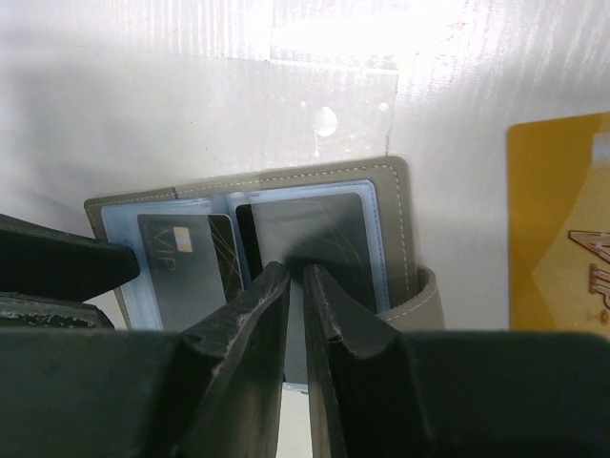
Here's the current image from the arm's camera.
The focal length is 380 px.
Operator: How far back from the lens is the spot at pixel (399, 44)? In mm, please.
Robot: 122 millimetres
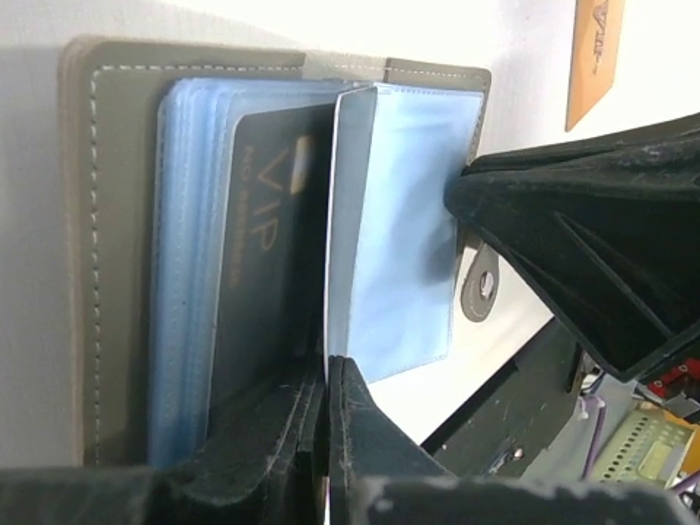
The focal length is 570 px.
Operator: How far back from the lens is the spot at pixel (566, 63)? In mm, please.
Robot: 247 millimetres
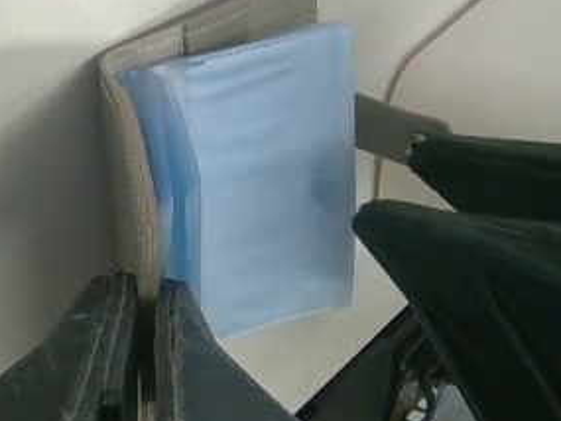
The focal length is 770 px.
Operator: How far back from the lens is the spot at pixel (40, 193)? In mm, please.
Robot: 178 millimetres
